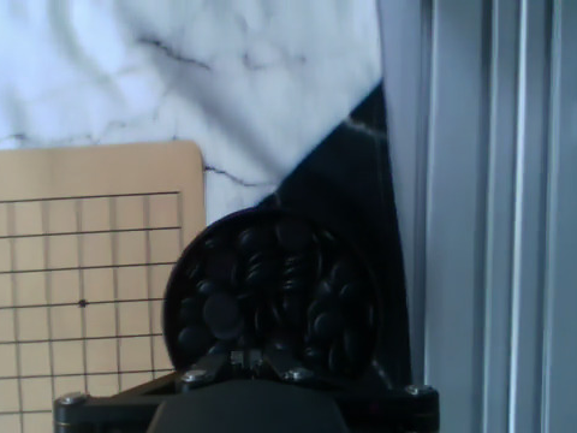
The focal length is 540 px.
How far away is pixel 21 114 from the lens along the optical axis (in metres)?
0.35

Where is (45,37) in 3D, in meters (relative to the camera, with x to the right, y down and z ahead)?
(-0.161, -0.118, 0.352)

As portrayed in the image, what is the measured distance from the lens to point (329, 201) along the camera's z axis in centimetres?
36.0

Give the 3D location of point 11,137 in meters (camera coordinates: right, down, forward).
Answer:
(-0.184, -0.052, 0.353)

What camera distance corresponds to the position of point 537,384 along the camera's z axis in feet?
1.24

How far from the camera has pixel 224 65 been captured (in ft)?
1.17

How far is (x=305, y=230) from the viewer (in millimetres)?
326

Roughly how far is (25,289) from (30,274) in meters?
0.01

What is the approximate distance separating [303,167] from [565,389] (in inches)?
9.03

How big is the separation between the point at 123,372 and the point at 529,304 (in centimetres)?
27.4

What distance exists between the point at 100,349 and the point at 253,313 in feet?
0.38

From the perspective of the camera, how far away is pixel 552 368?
376 millimetres

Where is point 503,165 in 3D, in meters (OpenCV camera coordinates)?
(0.142, -0.034, 0.371)

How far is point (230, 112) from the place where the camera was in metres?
0.36

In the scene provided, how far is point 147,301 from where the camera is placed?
360 millimetres

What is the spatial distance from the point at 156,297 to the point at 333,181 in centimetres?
14.1

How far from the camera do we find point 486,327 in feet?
1.22

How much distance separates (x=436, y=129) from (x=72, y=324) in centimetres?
27.6
